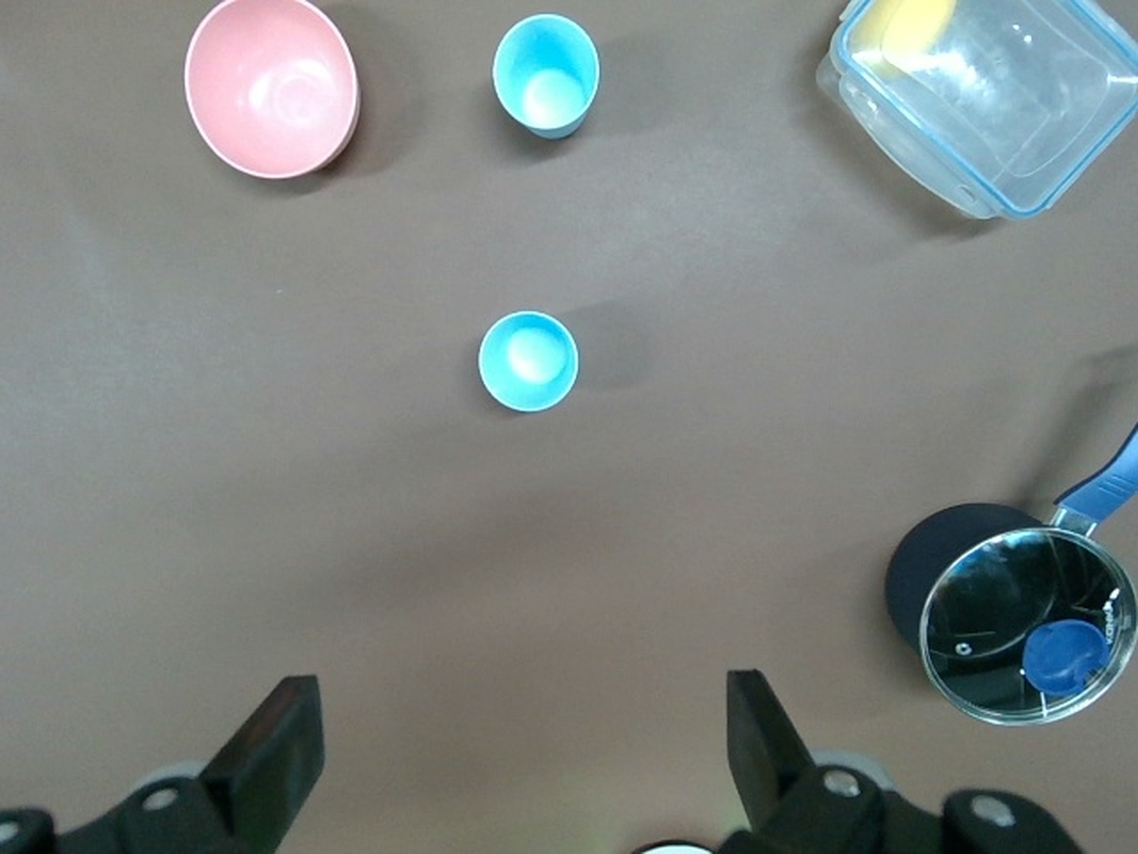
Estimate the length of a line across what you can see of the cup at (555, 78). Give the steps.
True size ≈ 8.1 cm
Opposite edges: (499, 50), (592, 97)
Apparent size = √((592 - 499)² + (97 - 50)²) = 104 px
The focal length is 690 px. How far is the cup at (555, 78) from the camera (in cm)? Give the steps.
Depth = focal length × true size / apparent size = 690 × 8.1 / 104 = 53.7 cm
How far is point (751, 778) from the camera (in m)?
0.129
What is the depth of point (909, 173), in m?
0.533
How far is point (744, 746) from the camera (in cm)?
13.3
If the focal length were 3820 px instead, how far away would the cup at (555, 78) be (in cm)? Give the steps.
Depth = focal length × true size / apparent size = 3820 × 8.1 / 104 = 297.5 cm
